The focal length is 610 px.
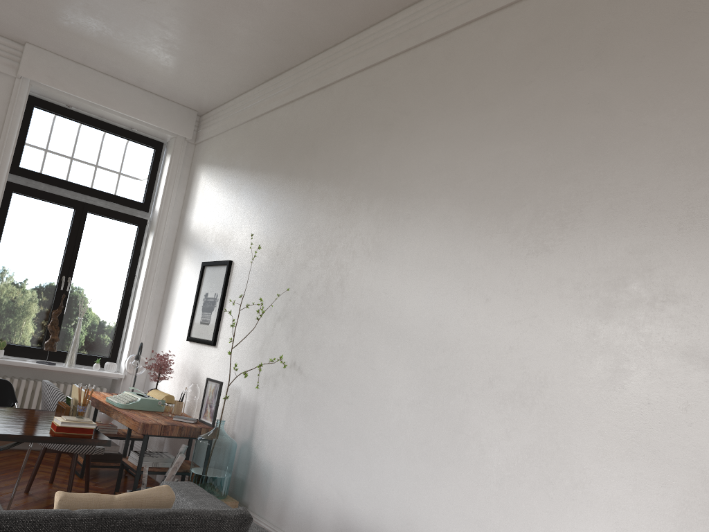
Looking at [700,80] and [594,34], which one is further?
[594,34]

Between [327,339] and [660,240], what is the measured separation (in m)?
2.35

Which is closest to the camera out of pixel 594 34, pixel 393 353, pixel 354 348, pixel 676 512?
pixel 676 512

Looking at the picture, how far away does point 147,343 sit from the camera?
6.90 m

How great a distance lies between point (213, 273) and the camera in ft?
19.8

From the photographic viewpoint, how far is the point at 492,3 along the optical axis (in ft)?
12.1

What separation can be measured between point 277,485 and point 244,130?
3.55 m

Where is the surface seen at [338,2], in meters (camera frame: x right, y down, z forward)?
(-0.11, -2.02, 4.47)

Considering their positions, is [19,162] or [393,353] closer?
[393,353]

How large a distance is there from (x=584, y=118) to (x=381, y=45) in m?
2.00

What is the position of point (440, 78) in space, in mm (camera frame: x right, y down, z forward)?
(556, -1295, 3960)

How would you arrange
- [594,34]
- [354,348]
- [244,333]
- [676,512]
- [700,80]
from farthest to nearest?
[244,333] → [354,348] → [594,34] → [700,80] → [676,512]

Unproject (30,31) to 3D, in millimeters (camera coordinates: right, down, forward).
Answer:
(-3063, -2340, 5797)

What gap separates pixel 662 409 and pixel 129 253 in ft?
19.8

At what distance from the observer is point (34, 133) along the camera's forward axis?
6.47 metres

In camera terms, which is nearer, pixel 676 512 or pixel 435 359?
pixel 676 512

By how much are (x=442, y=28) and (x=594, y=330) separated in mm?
2328

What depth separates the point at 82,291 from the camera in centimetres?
674

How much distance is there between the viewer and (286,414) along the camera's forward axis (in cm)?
452

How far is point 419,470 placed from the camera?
338 centimetres

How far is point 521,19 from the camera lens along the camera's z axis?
3512mm

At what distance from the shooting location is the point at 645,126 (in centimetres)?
276

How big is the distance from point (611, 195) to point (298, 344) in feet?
8.34
